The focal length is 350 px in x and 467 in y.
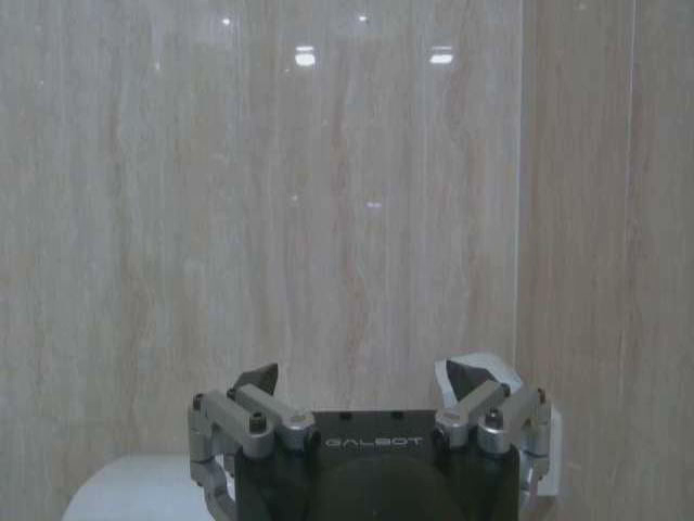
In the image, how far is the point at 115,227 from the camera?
0.605m

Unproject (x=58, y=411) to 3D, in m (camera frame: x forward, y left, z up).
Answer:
(0.619, 0.520, -0.193)

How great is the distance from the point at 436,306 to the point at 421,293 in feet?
0.097

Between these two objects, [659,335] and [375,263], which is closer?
[659,335]

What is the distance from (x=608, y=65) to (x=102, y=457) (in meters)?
0.852

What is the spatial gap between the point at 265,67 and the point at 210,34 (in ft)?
0.333

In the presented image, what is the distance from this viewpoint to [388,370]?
1.933 ft

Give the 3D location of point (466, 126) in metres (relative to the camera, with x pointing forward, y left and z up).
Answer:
(0.563, -0.187, 0.170)

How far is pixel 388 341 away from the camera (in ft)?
1.928

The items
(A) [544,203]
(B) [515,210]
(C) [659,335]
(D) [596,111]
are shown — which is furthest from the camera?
(B) [515,210]

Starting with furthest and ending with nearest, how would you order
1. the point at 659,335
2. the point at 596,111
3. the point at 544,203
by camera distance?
the point at 544,203, the point at 596,111, the point at 659,335

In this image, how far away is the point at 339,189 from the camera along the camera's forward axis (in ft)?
1.904

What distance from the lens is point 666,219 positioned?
0.935 feet

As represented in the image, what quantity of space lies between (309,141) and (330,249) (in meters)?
0.137

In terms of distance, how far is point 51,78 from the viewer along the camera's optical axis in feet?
1.965

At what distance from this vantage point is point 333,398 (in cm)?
59.8

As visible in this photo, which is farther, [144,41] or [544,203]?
[144,41]

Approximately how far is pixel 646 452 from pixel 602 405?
2.33 inches

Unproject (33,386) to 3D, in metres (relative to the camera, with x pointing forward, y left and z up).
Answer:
(0.622, 0.566, -0.160)

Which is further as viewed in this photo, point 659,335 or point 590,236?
point 590,236

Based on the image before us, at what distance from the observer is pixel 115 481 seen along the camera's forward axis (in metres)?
0.500

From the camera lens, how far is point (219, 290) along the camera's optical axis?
60.1cm

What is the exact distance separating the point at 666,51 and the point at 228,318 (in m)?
0.600
